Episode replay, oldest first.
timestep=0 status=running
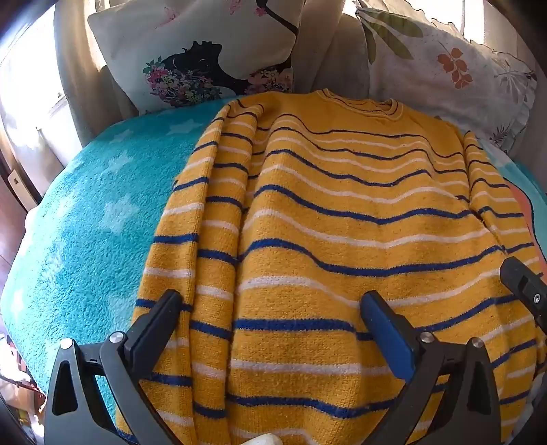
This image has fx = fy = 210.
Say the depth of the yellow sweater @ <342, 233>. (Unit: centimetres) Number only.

12.9

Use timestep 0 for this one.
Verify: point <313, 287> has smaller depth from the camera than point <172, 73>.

yes

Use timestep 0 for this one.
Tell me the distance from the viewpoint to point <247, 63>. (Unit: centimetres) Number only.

24.7

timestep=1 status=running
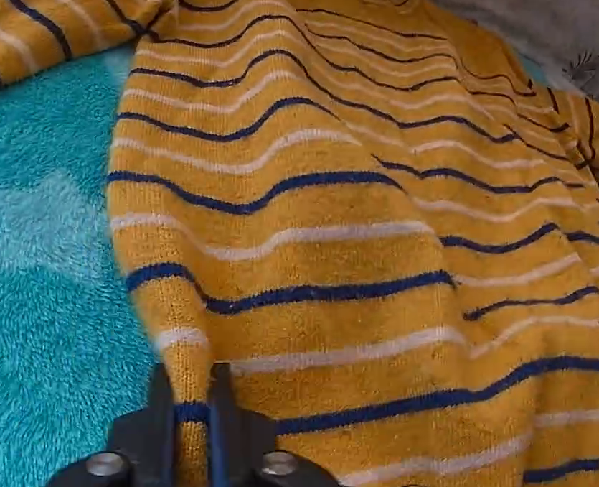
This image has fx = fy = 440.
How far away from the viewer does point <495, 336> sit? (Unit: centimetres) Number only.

16.4

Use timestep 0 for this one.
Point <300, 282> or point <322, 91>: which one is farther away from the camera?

point <322, 91>

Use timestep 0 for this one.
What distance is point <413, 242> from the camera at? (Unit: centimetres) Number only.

11.5

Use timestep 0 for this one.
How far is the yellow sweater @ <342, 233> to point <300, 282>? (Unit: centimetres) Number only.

5.1

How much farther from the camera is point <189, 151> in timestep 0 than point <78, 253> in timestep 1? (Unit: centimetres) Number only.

8.8

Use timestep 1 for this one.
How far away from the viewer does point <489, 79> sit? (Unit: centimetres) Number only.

34.5

